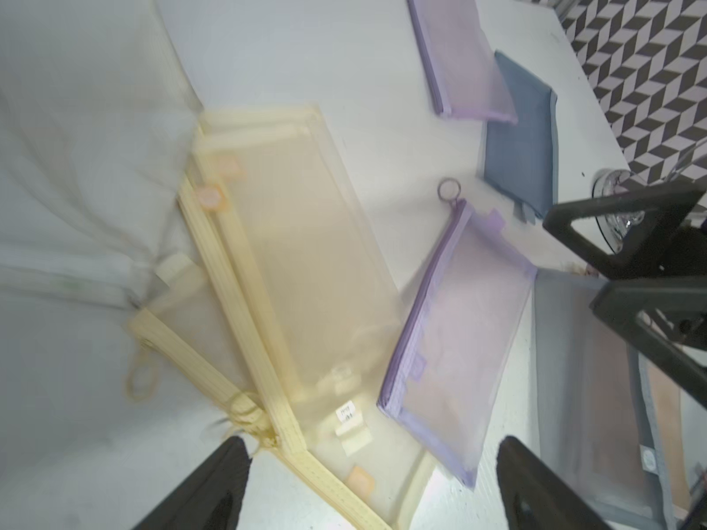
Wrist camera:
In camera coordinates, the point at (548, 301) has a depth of 13.4 in.
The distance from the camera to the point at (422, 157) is 13.5 in.
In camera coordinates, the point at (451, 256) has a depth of 12.1 in.
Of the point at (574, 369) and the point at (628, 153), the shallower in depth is the point at (574, 369).
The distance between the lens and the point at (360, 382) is 9.3 in.
